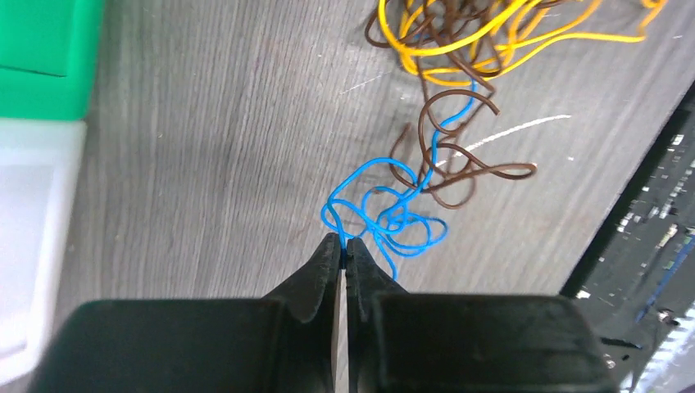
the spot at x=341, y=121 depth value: 16.9 centimetres.
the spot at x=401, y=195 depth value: 19.0 centimetres.
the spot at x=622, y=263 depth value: 24.1 centimetres.
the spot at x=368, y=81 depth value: 16.4 centimetres.
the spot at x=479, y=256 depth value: 21.8 centimetres.
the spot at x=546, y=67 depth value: 17.6 centimetres.
